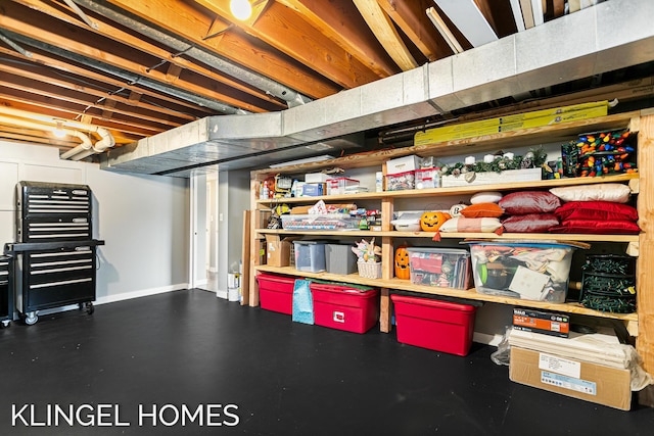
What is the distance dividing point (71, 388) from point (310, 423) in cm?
176

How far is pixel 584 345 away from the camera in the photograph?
82.2 inches

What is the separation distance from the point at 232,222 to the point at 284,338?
2.41m

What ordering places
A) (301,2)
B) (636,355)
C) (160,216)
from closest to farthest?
(301,2) < (636,355) < (160,216)

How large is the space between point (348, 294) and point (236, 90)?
7.44 ft

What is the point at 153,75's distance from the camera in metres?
2.35

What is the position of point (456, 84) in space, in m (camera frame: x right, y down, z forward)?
(0.82, -0.85, 2.03)

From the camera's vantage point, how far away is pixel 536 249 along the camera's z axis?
2.34 m

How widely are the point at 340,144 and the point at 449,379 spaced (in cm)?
240

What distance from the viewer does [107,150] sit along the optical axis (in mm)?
4578

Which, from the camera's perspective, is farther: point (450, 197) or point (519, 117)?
point (450, 197)

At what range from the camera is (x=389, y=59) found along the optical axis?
2385 millimetres

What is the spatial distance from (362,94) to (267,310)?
9.68 ft

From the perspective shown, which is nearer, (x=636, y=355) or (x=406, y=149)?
(x=636, y=355)

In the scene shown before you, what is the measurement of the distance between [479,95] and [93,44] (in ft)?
8.29

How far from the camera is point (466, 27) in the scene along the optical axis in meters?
1.74

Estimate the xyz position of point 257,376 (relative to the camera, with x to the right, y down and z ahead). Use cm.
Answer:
(-53, 119, 242)

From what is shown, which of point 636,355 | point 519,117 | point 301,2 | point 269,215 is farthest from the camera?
point 269,215

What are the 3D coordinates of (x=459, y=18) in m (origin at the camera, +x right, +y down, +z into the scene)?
(0.69, -1.03, 1.67)

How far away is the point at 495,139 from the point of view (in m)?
2.67

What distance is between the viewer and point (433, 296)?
2957 millimetres

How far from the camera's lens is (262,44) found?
7.24 ft

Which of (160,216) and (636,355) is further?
(160,216)
